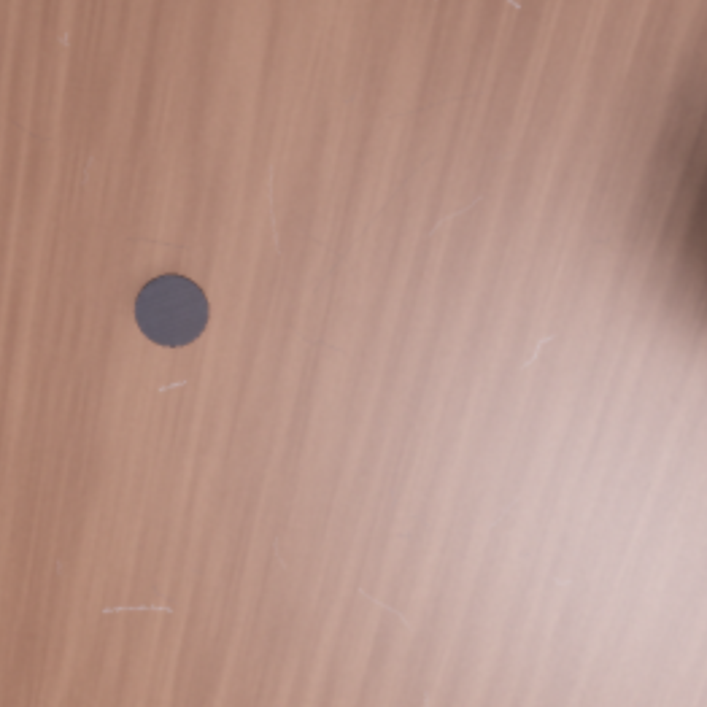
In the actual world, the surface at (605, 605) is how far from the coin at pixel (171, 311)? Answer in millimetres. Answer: My estimate is 164 millimetres.
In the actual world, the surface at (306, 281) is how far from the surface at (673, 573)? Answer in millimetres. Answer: My estimate is 147 millimetres.
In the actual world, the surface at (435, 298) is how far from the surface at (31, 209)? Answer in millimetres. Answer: My estimate is 116 millimetres.
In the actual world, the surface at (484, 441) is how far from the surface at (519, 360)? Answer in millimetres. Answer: My estimate is 27 millimetres.
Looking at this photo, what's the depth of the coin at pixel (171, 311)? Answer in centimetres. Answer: The coin at pixel (171, 311) sits about 31.3 centimetres away.
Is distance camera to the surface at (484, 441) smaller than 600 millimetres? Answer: Yes.
